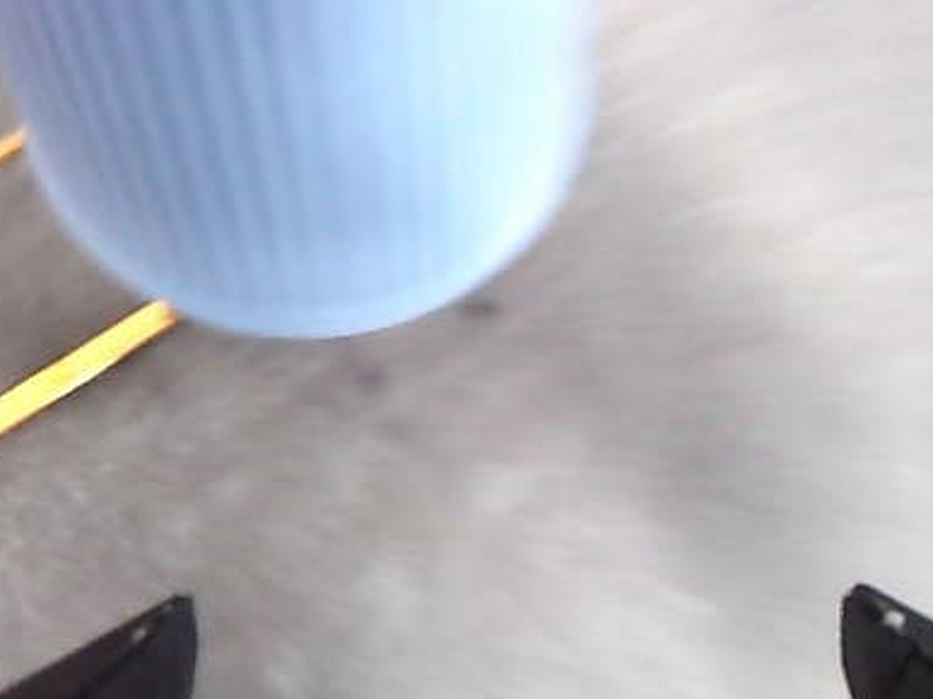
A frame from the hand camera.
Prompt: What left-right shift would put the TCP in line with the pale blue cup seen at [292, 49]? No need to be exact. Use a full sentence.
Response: The lateral shift required before the jaws line up with the pale blue cup seen at [292, 49] is 1 inch to the left.

